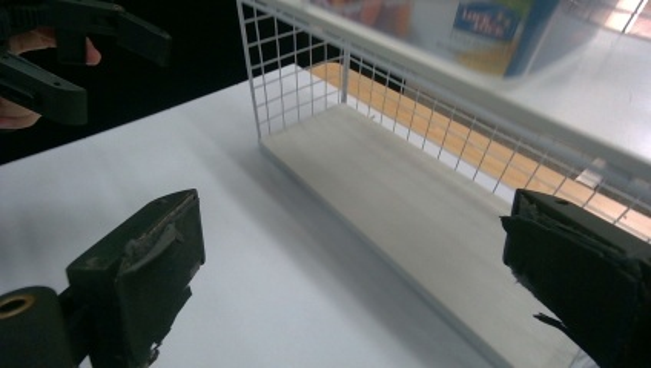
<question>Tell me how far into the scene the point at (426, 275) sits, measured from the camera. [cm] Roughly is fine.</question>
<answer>Around 31 centimetres.</answer>
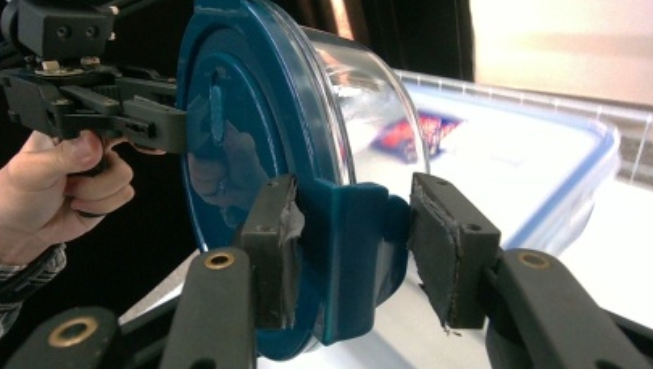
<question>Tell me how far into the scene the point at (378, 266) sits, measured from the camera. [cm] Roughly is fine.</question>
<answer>Around 11 centimetres.</answer>
